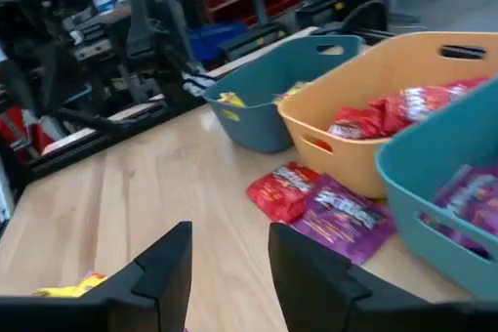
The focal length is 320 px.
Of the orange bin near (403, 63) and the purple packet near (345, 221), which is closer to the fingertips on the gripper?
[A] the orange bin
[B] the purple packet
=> B
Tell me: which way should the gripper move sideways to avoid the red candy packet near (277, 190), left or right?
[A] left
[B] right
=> A
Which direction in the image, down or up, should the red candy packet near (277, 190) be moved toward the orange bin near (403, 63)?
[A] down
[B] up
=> B
